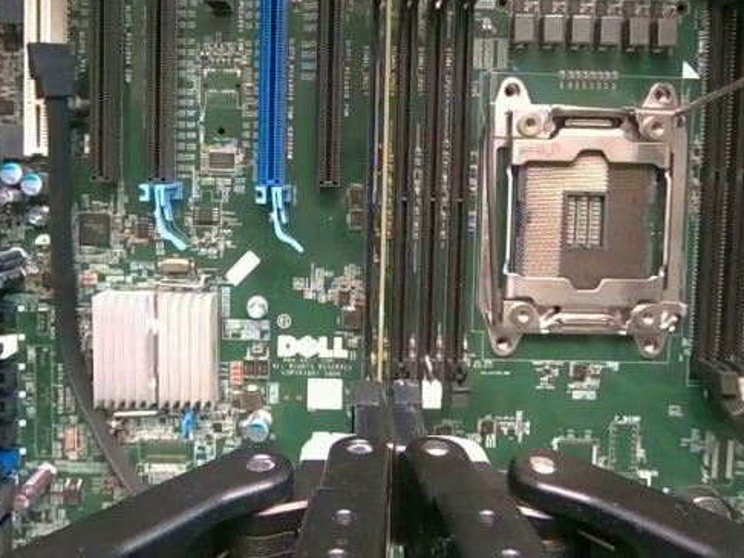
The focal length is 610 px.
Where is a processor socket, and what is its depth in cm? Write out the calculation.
Pixel: (584, 183)
Edge pixels: (582, 332), (584, 107)
Apparent span = √((584 − 582)² + (332 − 107)²) = 225 px
True span ≈ 8.3 cm
Distance = focal length × true span ÷ apparent span = 610 × 8.3 ÷ 225 = 22.5 cm
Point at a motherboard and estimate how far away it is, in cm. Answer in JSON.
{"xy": [394, 63], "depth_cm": 22.1}
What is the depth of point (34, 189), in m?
0.217
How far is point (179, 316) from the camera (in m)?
0.219
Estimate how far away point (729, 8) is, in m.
0.217
